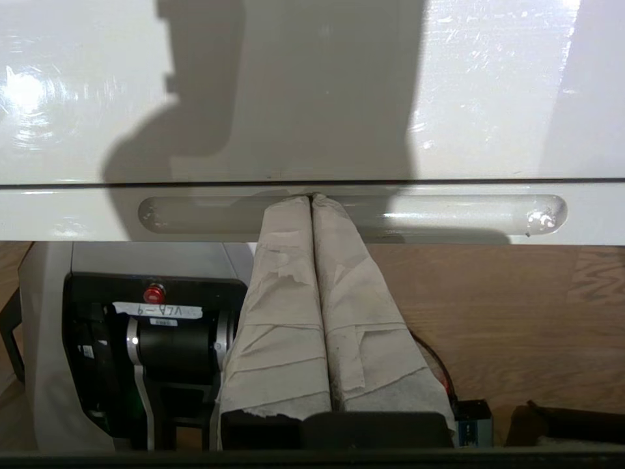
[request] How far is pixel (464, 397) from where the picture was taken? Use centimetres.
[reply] 88.3 centimetres
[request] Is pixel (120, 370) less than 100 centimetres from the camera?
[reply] Yes
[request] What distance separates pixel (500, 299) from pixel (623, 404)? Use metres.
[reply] 0.335 metres
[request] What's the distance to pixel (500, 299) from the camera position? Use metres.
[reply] 0.766 metres
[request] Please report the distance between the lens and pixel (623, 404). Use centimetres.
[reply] 84.0 centimetres
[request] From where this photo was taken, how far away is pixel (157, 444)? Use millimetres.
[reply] 685 millimetres
